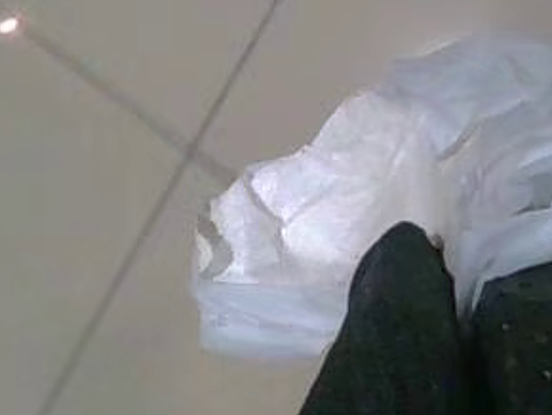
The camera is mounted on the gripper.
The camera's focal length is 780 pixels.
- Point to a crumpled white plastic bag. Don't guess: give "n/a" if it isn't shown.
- (478, 168)
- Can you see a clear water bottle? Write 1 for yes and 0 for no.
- 0
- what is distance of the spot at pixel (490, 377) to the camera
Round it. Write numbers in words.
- Seven centimetres.
